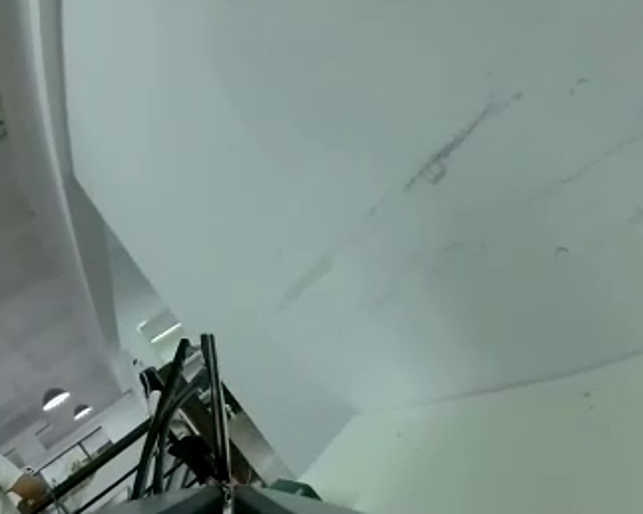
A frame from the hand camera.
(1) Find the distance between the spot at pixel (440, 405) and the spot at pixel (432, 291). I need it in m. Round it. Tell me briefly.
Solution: ~0.2 m
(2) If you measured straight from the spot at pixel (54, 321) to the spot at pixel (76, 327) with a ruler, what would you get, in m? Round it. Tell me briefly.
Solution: It comes to 0.5 m.
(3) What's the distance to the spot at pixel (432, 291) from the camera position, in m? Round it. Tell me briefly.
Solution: 0.4 m, roughly.
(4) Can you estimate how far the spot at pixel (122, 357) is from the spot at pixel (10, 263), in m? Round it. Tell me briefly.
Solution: ~2.2 m
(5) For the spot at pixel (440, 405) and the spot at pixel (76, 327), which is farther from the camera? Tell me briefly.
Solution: It's the spot at pixel (76, 327).
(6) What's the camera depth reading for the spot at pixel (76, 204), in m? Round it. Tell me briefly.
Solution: The spot at pixel (76, 204) sits about 1.3 m away.
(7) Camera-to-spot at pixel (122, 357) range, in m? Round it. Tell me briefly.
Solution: Somewhere near 3.7 m.
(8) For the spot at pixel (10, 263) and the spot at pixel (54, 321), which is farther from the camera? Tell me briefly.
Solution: The spot at pixel (54, 321) is further away.
